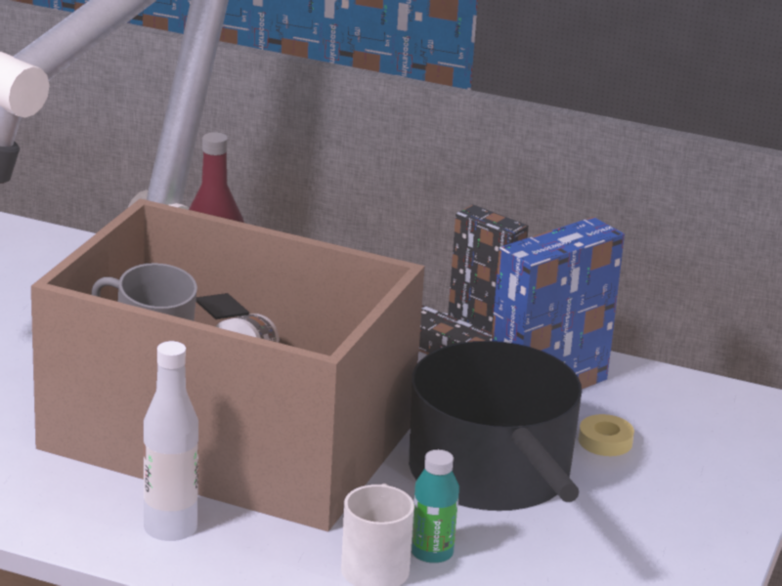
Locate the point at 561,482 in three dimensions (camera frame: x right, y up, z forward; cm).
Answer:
(18.1, -20.2, 224.6)

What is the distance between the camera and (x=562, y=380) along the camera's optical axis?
253.2 centimetres

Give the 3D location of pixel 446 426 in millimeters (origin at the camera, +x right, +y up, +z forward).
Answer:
(63, -152, 2412)

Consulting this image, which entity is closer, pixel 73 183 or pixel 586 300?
pixel 586 300

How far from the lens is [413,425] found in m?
2.473

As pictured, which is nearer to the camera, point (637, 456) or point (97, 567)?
point (97, 567)

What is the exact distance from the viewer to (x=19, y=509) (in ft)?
7.865

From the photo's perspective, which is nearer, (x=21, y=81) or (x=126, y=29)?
(x=21, y=81)

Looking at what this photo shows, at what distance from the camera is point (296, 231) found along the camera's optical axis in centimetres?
314.0

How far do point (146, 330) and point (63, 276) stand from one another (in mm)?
145

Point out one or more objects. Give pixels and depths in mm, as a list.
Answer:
- tile [222, 306]: 2538 mm
- mug [376, 536]: 2264 mm

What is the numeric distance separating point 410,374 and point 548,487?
0.222 meters

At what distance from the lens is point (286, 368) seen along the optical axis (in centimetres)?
231.5

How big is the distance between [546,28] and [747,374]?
1459 mm

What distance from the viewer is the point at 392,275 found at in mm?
2509

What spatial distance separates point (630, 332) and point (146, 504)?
917mm

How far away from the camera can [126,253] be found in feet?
8.496

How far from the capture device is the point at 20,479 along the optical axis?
2451 mm
